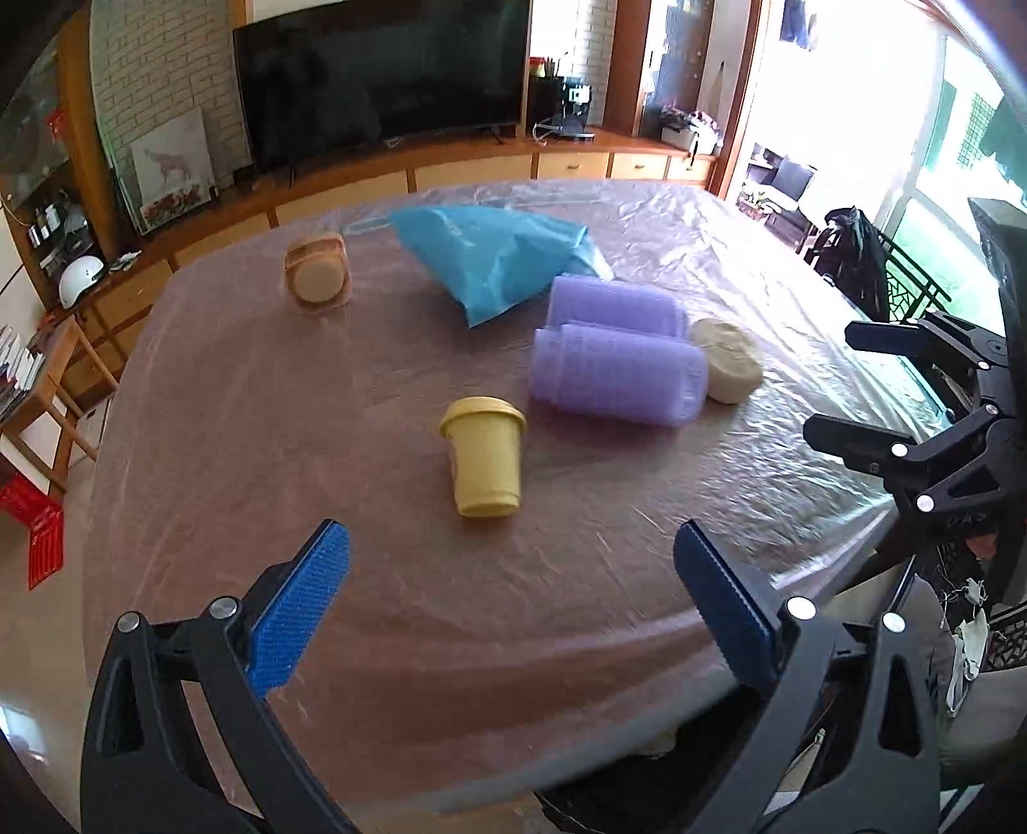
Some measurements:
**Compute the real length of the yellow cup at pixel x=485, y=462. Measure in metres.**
It comes to about 0.04 metres.

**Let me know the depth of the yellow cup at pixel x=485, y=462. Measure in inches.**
The camera is 6 inches from the yellow cup at pixel x=485, y=462.

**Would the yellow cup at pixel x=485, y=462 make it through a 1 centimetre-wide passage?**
no

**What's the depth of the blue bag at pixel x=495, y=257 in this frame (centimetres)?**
Approximately 20 centimetres.

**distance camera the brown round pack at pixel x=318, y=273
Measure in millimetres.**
The camera is 213 millimetres from the brown round pack at pixel x=318, y=273.

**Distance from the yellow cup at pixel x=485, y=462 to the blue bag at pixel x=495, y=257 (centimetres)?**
Approximately 12 centimetres.

